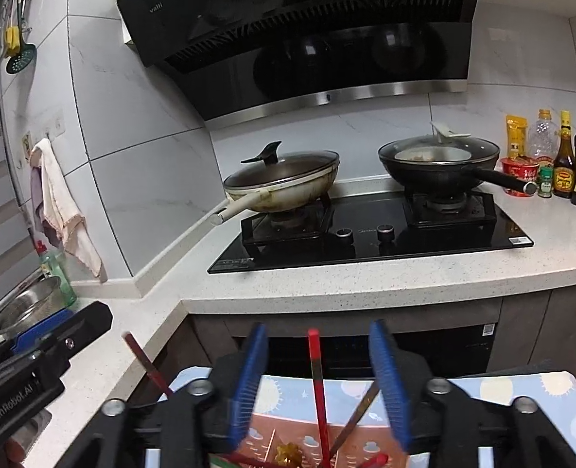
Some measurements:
> Camera-to-surface at column 273, row 395 range? Reply in plain English.
From the viewpoint of this photo, the surface at column 273, row 395 is 0.397m away.
> Estimate depth: the surface at column 431, row 389. Reply in plain English.
The distance between the camera and the surface at column 431, row 389 comes out to 0.069m.
> The surface at column 237, row 197 or the surface at column 102, row 175, farther from camera? Reply in plain English.
Between the surface at column 102, row 175 and the surface at column 237, row 197, the one that lies farther from the camera is the surface at column 237, row 197.
> What's the depth to the surface at column 309, row 160? Reply in plain English.
The surface at column 309, row 160 lies at roughly 0.753m from the camera.
> the depth at the surface at column 406, row 285? Reply in plain English.
The distance from the camera to the surface at column 406, row 285 is 0.495m.
> How far is the surface at column 516, row 104 from where the picture was taken? Reply in plain English.
From where the picture was taken, the surface at column 516, row 104 is about 0.744m away.
> For the log: distance between the surface at column 406, row 285 and the surface at column 431, row 389? Reply in plain English.
Taking depth into account, the surface at column 406, row 285 and the surface at column 431, row 389 are 0.460m apart.
